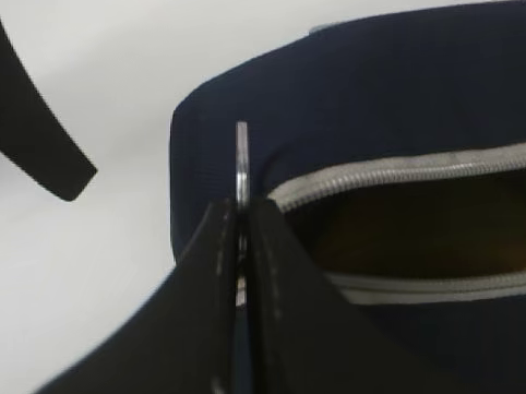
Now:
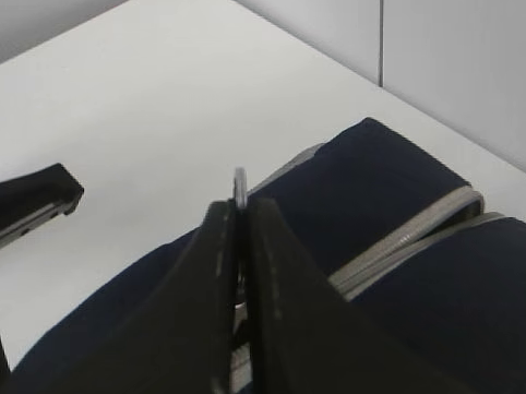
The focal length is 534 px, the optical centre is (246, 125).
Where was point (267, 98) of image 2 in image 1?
[342, 1]
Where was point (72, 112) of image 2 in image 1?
[134, 13]
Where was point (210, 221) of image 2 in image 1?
on the gripper
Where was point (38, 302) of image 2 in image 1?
[100, 196]
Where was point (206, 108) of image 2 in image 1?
[274, 11]
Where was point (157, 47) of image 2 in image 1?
out of view
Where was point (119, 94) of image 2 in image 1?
out of view
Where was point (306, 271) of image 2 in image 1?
on the gripper
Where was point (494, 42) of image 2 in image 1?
out of view
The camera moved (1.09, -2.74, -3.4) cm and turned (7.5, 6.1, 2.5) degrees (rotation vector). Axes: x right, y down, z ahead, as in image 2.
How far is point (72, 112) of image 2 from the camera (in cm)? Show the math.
In image 1: (134, 13)
Lens distortion: small
Corrected for the turn = (134, 13) rotated by (-7.5, -6.1, -2.5) degrees = (72, 89)
Disparity in y = 89 - 112 = -23 px
Pixels from centre = 89 - 125 = -36 px
Depth = (focal length * move down - pixels from centre * move ahead) / disparity = (534 * (-2.74) - (-36) * (-3.4)) / (-23) = (-1463.16 - 122.4) / (-23) = -1585.56 / (-23) = 68.9 cm
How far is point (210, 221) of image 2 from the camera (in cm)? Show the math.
In image 1: it moves with the camera, so can't triangulate
Depth by eye ~ 10.4 cm
